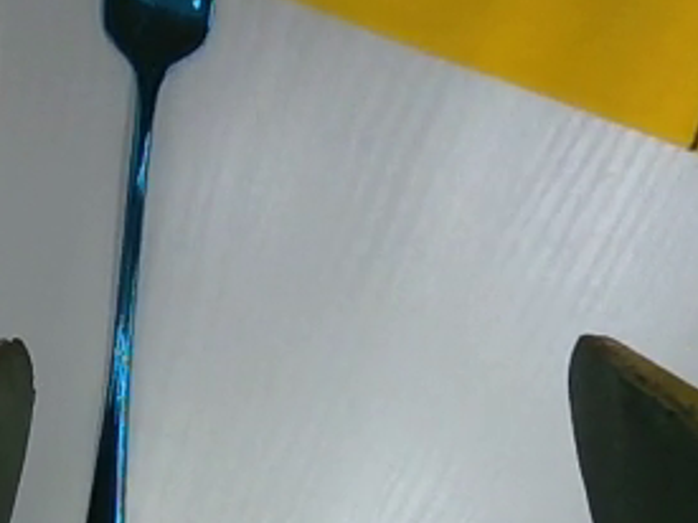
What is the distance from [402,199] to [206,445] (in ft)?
0.30

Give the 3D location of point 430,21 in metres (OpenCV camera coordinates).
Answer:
(0.017, -0.052, 0.215)

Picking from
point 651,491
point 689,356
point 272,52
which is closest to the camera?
point 651,491

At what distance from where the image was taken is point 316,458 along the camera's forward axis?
277mm

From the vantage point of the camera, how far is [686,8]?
216mm

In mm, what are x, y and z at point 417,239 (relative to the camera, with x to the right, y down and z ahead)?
(16, -5, 243)

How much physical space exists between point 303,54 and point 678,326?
120 mm

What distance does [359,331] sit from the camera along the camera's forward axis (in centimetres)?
25.7

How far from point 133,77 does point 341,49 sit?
47 millimetres

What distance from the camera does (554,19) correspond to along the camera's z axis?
21.6 cm

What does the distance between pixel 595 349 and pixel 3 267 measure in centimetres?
15.7

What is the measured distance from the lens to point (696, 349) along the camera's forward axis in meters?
0.26

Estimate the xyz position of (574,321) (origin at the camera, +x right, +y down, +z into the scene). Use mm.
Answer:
(57, 15, 257)

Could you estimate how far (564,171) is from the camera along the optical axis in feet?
0.77

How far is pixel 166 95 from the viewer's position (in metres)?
0.22

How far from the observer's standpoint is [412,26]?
0.707ft

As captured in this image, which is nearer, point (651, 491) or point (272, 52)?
point (651, 491)

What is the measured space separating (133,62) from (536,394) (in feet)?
0.45

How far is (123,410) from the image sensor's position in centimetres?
26.5

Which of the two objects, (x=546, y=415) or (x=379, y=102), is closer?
(x=379, y=102)

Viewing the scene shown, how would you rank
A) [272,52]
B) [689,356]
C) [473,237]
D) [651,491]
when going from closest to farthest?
1. [651,491]
2. [272,52]
3. [473,237]
4. [689,356]

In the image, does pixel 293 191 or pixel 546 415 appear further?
pixel 546 415
